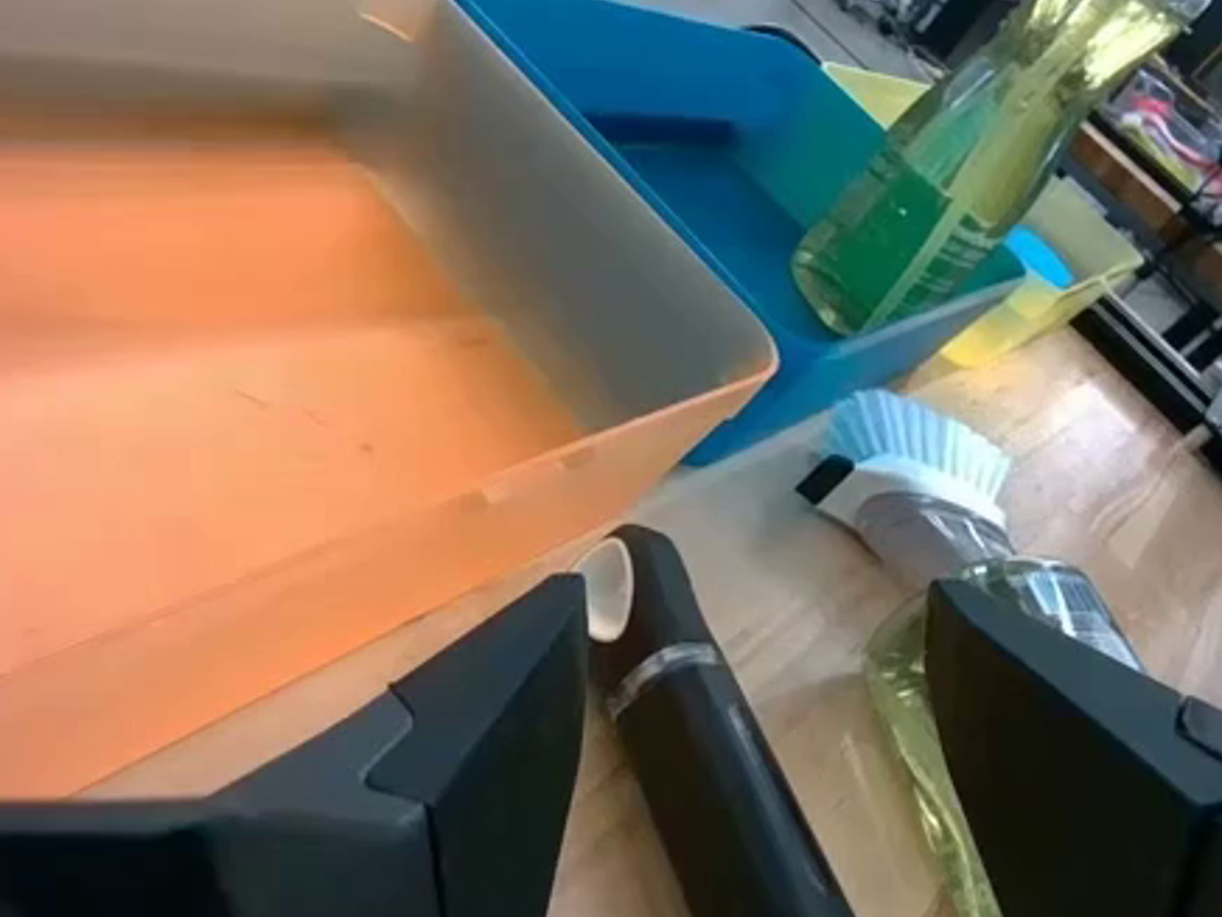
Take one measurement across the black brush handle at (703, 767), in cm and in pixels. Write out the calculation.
True size ≈ 3.0 cm
Edges: (645, 796), (764, 738)
Size in pixels = √((764 - 645)² + (796 - 738)²) = 132 px
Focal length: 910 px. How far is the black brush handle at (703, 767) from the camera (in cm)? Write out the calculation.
Distance from the camera = focal length × true size / size in pixels = 910 × 3.0 / 132 = 20.7 cm
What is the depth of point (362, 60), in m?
0.299
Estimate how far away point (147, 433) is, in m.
0.211
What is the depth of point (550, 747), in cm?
8.4
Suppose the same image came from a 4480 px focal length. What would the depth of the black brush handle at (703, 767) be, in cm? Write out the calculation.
Distance from the camera = focal length × true size / size in pixels = 4480 × 3.0 / 132 = 101.8 cm
